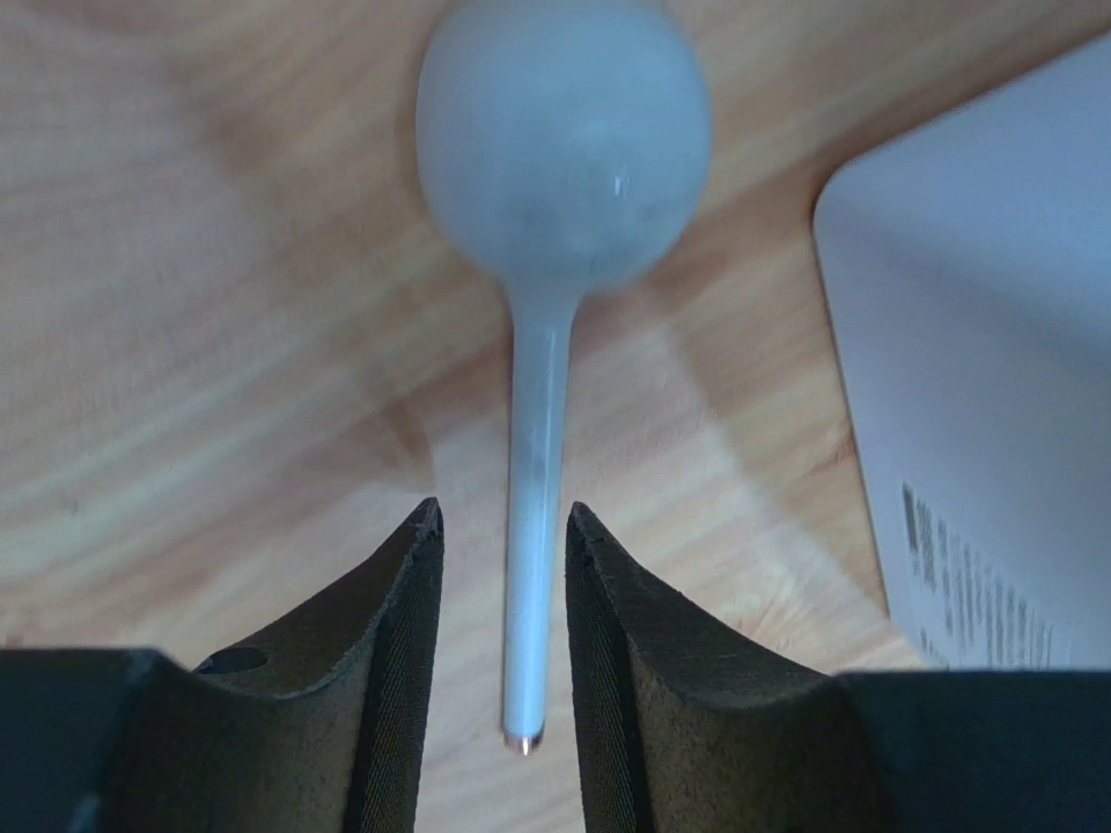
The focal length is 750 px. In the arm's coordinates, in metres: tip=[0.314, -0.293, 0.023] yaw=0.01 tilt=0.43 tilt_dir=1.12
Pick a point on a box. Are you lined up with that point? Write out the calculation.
Box: at (1029, 229)
Going straight down, the gripper lands at: (491, 484)
Error right in the image ≈ 0.067 m
Error up in the image ≈ 0.063 m
Image right, in the arm's axes = (cos(yaw), sin(yaw)) = (cos(0.01), sin(0.01)) = (1.000, 0.010)
Image up, in the arm's axes = (-sin(yaw), cos(yaw)) = (-0.010, 1.000)
Move = error right × image right + error up × image up = 0.067 × (1.000, 0.010) + 0.063 × (-0.010, 1.000) = (0.066, 0.064) m
Goal = tip + move = (0.314, -0.293) + (0.066, 0.064) = (0.380, -0.229) m
Distance to move = √(0.066² + 0.064²) = 0.092 m
Lined up (within 0.02 m)? 0.092 ≥ 0.02, so no
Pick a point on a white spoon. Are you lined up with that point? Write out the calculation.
White spoon: at (560, 108)
Going straight down, the gripper lands at: (491, 484)
Error right in the image ≈ 0.007 m
Error up in the image ≈ 0.076 m
Image right, in the arm's axes = (cos(yaw), sin(yaw)) = (cos(0.01), sin(0.01)) = (1.000, 0.010)
Image up, in the arm's axes = (-sin(yaw), cos(yaw)) = (-0.010, 1.000)
Move = error right × image right + error up × image up = 0.007 × (1.000, 0.010) + 0.076 × (-0.010, 1.000) = (0.006, 0.076) m
Goal = tip + move = (0.314, -0.293) + (0.006, 0.076) = (0.320, -0.217) m
Distance to move = √(0.006² + 0.076²) = 0.076 m
Lined up (within 0.02 m)? 0.076 ≥ 0.02, so no
